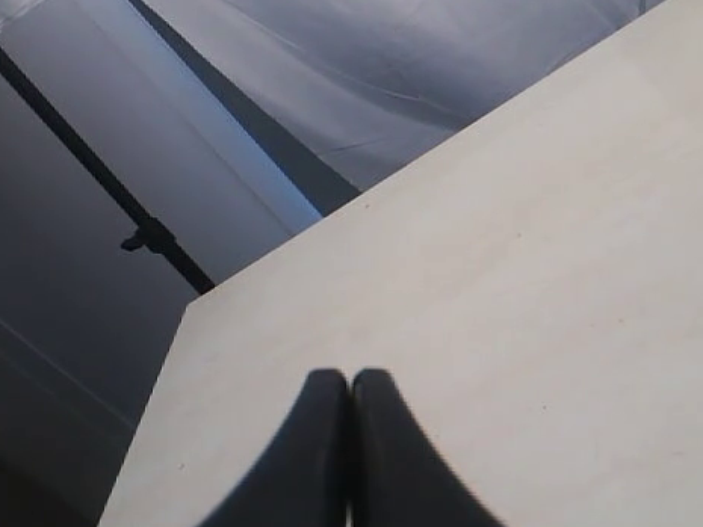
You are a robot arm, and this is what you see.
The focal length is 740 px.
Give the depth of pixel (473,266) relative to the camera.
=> Estimated at 0.512 meters.
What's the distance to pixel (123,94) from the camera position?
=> Around 1.013 meters.
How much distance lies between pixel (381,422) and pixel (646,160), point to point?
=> Just about 0.426 meters.
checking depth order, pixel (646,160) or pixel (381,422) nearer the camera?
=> Pixel (381,422) is nearer the lens.
